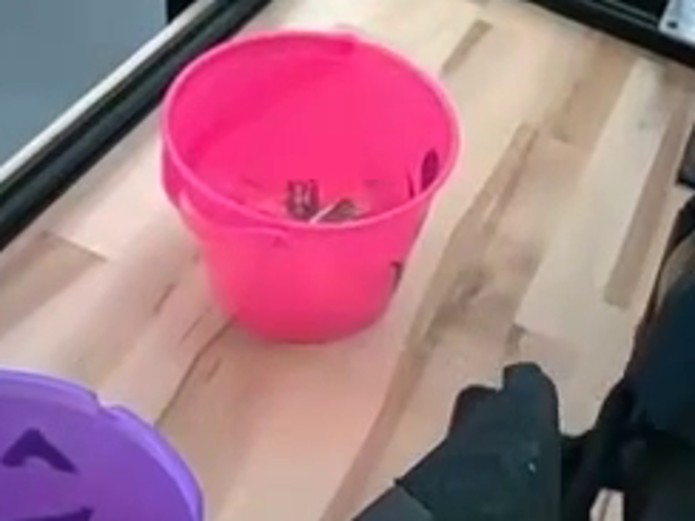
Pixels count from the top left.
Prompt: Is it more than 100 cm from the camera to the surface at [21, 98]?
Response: yes

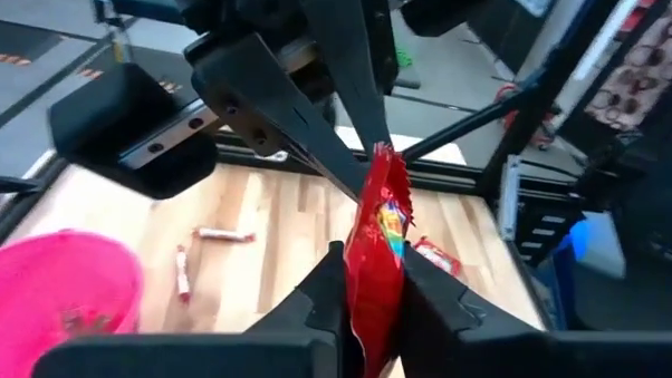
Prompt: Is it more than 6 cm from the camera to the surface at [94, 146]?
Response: yes

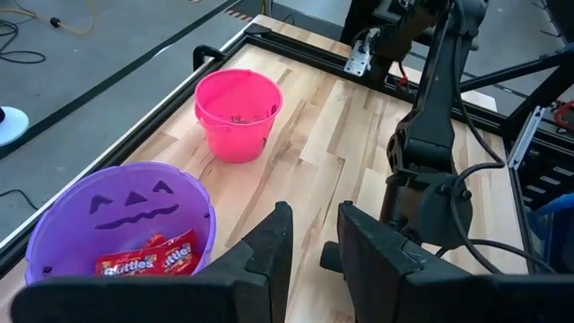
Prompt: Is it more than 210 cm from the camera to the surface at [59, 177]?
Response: no

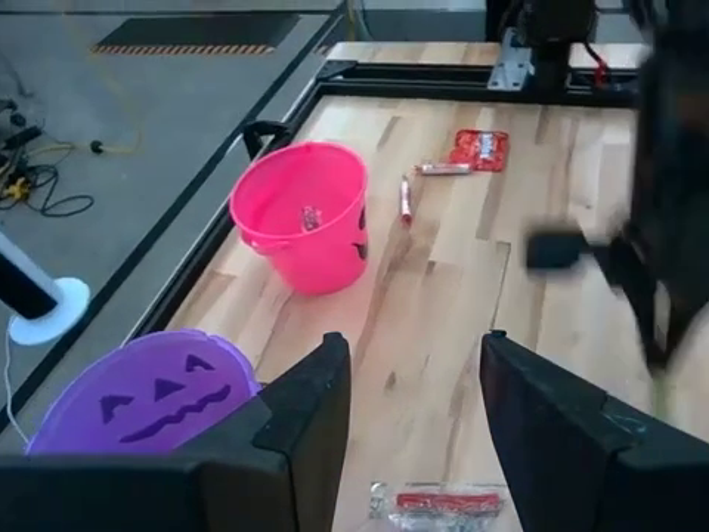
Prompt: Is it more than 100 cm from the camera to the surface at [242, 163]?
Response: yes

